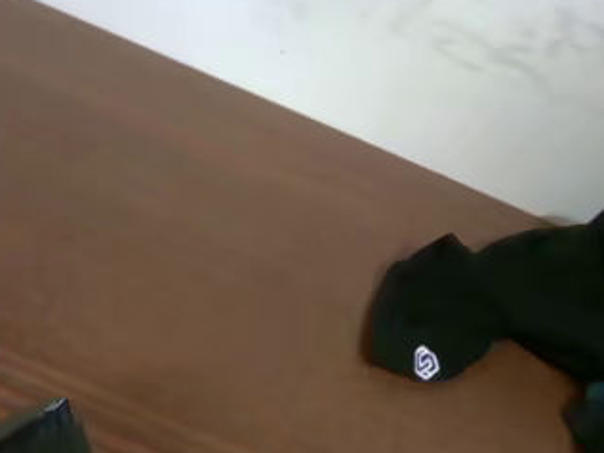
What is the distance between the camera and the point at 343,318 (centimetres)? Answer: Approx. 38.7 centimetres.
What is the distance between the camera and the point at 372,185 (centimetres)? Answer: Approx. 54.6 centimetres.
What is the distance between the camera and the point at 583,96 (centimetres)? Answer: Approx. 57.1 centimetres.
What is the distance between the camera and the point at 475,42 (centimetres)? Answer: Approx. 56.2 centimetres.
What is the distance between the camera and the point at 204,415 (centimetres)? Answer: Approx. 29.6 centimetres.
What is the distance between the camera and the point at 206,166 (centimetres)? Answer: Approx. 47.5 centimetres.
